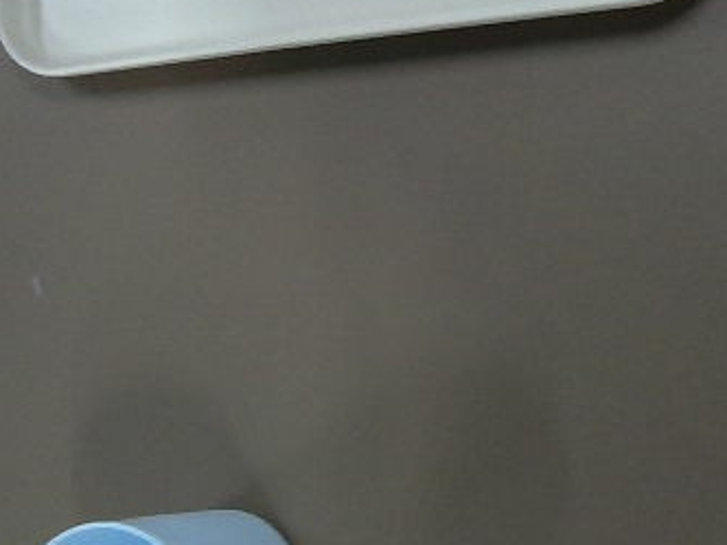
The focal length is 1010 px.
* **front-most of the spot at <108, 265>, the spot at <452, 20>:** spot at <452, 20>
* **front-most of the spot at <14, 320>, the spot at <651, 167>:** spot at <651, 167>
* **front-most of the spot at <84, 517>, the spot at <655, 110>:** spot at <655, 110>
